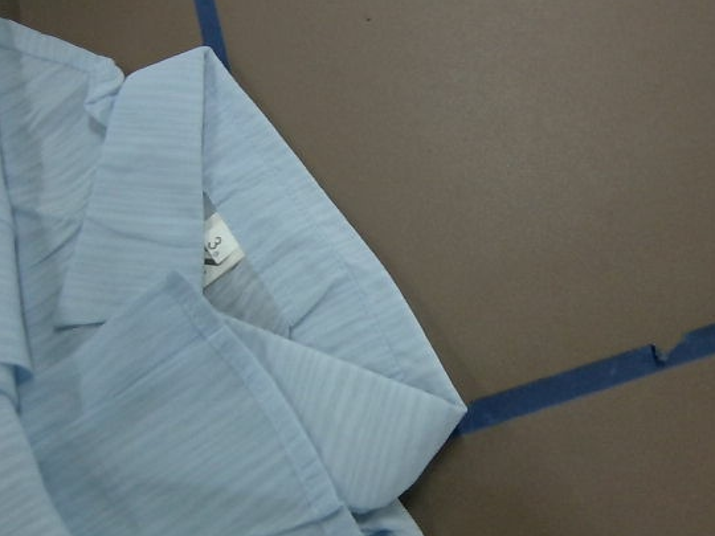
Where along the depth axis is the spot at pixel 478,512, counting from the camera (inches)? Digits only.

7.9

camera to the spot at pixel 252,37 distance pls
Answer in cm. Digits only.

28.9

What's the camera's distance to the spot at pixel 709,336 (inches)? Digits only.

8.3

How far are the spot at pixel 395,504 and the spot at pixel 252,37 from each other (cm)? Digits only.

21.5

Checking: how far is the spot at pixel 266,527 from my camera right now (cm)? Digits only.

20.3

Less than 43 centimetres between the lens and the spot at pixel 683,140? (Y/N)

Y

